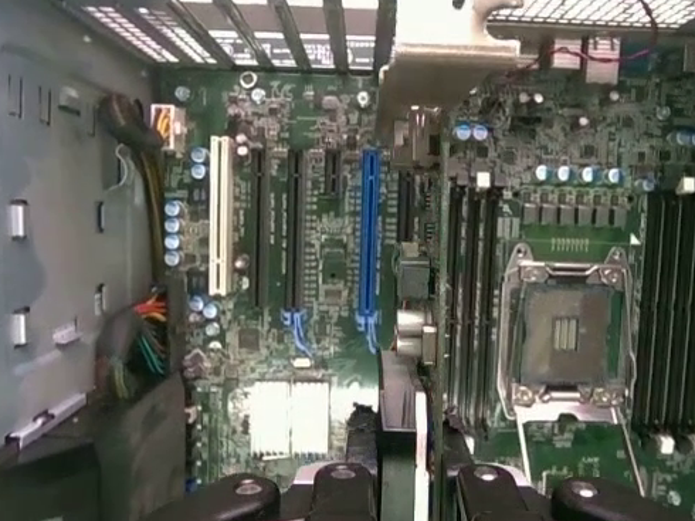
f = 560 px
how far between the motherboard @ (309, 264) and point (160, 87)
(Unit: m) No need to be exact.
0.13 m.
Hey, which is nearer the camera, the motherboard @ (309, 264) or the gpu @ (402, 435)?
The gpu.
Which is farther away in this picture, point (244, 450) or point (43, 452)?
Point (244, 450).
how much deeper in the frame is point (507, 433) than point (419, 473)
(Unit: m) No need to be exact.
0.20 m.
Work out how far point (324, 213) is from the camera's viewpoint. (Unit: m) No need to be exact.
0.32 m.
